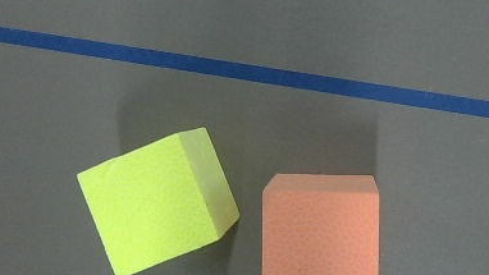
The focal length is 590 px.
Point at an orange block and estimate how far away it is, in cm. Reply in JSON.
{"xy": [319, 219], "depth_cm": 30.4}
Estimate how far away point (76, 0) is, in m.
0.379
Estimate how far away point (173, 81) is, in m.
0.374
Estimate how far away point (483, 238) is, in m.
0.358
